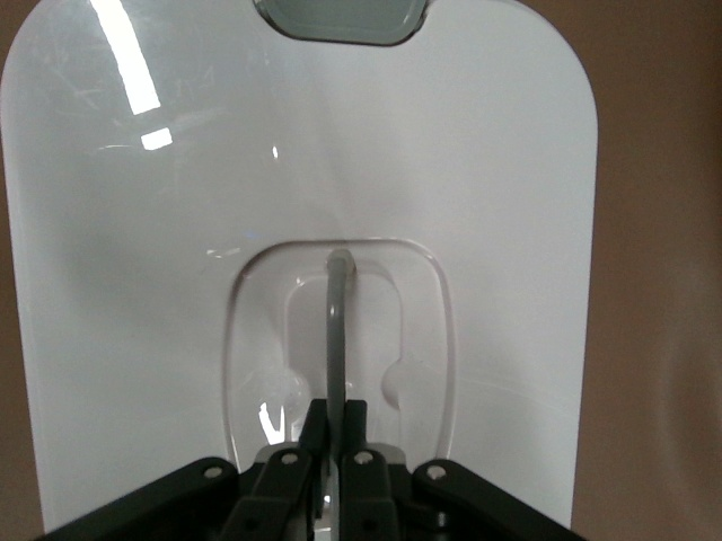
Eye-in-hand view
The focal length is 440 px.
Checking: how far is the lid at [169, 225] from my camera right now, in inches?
7.3 inches

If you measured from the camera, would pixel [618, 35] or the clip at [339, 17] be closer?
the clip at [339, 17]

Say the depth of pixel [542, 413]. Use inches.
8.8 inches

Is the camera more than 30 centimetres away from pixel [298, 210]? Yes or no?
no

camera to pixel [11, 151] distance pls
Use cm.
16.3 centimetres

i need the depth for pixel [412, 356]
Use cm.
21.0 centimetres

